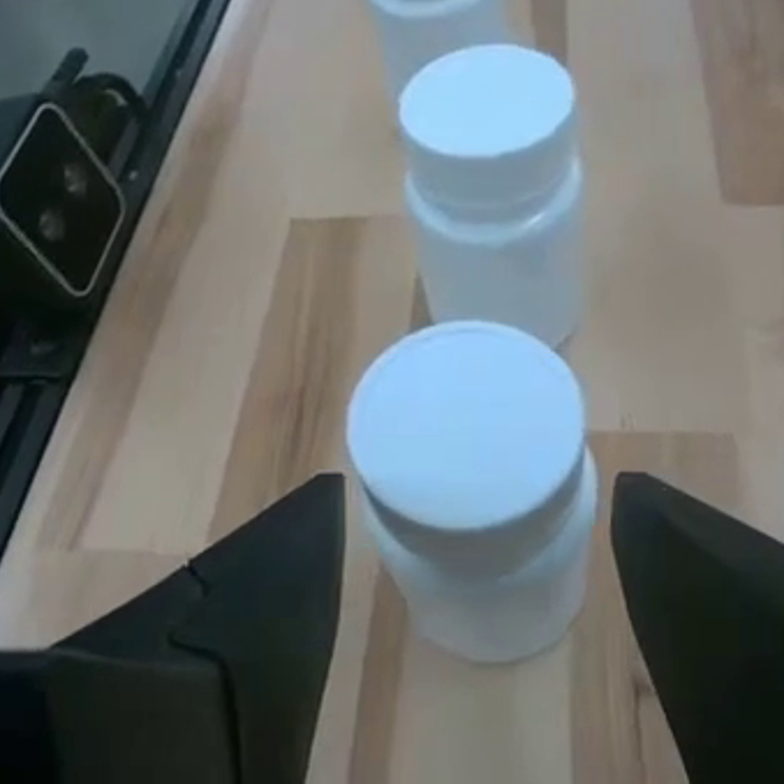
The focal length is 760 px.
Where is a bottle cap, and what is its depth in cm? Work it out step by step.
Pixel: (486, 109)
Edges: (403, 128), (574, 128)
Size in pixels = 574 − 403 = 171 px
True size ≈ 3.3 cm
Distance from the camera = focal length × true size ÷ size in pixels = 760 × 3.3 ÷ 171 = 14.7 cm
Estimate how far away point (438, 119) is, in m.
0.148
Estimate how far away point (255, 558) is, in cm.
7.6
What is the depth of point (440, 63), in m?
0.158
